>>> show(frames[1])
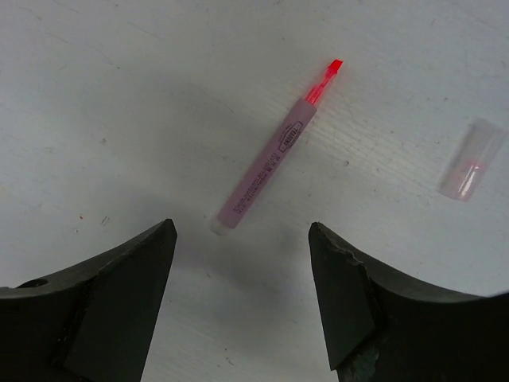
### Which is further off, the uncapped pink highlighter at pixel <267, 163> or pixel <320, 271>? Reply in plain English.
That's the uncapped pink highlighter at pixel <267, 163>.

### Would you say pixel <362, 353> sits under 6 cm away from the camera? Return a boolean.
false

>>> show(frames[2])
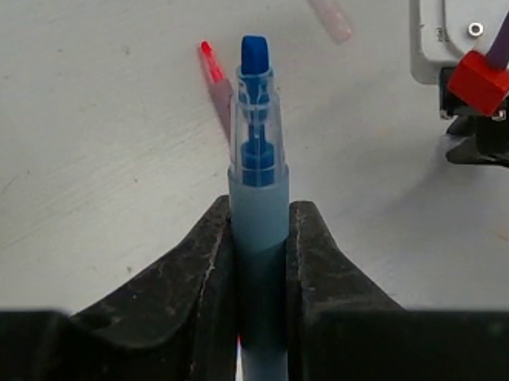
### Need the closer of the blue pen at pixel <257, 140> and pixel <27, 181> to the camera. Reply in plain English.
The nearer one is the blue pen at pixel <257, 140>.

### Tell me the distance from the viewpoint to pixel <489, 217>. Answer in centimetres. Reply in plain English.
38.0 cm, roughly.

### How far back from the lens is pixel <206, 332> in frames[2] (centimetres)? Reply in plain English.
Roughly 8.5 cm.

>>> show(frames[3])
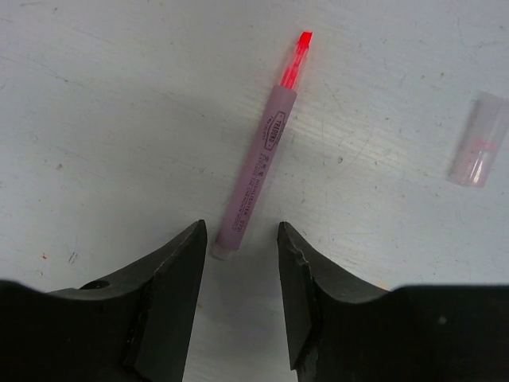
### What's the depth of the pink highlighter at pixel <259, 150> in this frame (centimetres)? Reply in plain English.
It's roughly 13.8 cm from the lens.

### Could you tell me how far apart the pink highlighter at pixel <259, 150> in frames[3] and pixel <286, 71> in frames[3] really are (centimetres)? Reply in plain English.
Approximately 3.8 cm.

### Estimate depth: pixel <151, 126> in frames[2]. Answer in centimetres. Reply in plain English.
Somewhere near 32.8 cm.

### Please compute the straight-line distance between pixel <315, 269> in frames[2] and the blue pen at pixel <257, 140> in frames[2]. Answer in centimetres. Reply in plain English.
roughly 2.3 cm

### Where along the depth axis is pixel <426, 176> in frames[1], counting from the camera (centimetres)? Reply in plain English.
About 16.4 cm from the camera.

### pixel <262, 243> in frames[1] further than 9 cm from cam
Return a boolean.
true

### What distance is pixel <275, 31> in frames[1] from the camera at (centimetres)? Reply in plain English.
Estimated at 15.6 cm.

